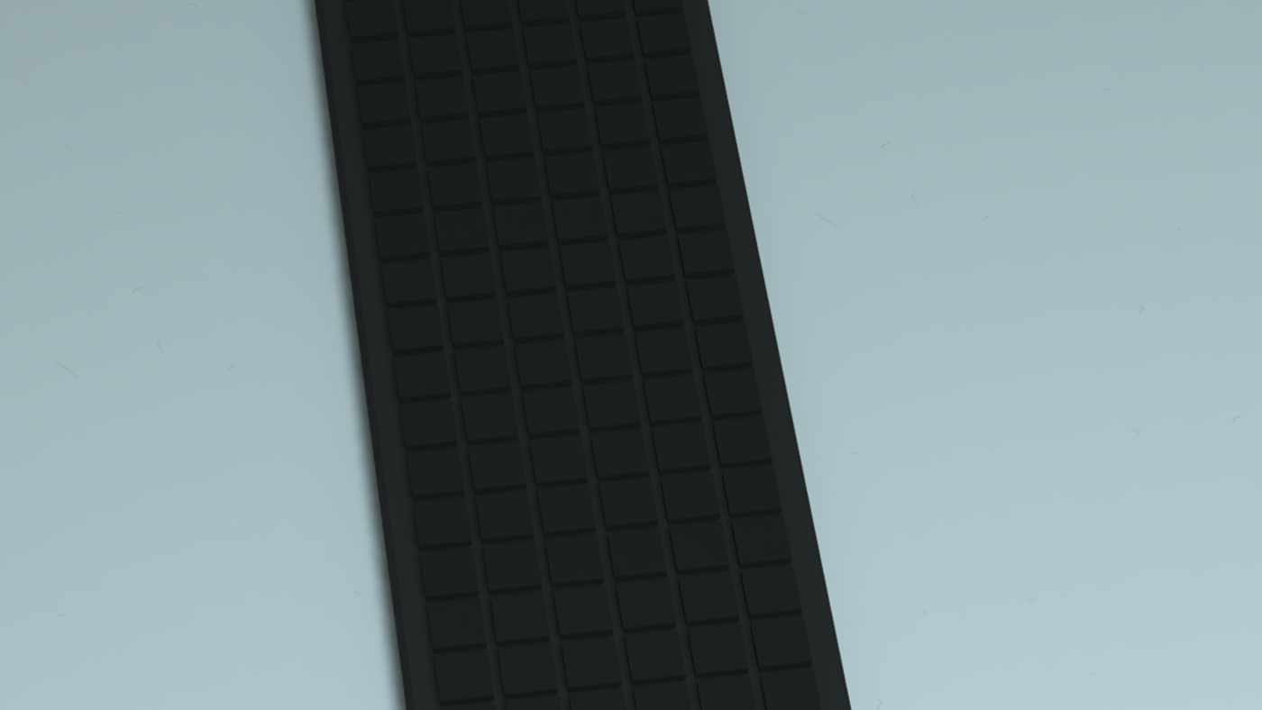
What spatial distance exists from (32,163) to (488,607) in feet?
0.792

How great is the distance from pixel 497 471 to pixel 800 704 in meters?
0.124

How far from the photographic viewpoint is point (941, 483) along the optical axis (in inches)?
55.24

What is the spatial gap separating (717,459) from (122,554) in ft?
0.606

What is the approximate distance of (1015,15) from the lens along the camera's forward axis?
5.006 ft

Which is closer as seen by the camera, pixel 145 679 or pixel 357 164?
pixel 145 679

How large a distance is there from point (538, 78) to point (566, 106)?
1.4 cm

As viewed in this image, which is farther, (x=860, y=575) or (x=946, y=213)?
(x=946, y=213)

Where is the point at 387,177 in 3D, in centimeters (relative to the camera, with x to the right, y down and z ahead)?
(-7.9, -5.7, 145.6)

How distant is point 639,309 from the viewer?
1423 millimetres

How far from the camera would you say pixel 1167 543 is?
54.72 inches

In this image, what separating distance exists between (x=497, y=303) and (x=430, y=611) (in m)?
0.120

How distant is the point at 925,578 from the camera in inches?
54.35

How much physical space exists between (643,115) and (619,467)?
143 millimetres

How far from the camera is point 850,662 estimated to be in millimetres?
1361

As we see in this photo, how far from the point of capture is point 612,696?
4.370 feet

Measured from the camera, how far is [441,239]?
144.0 cm

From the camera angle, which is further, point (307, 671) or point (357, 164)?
point (357, 164)

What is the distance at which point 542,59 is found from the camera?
1.488 m

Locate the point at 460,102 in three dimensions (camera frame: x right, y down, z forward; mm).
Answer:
(-56, -83, 1476)

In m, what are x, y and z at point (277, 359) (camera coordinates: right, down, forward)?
(-0.112, 0.002, 1.430)
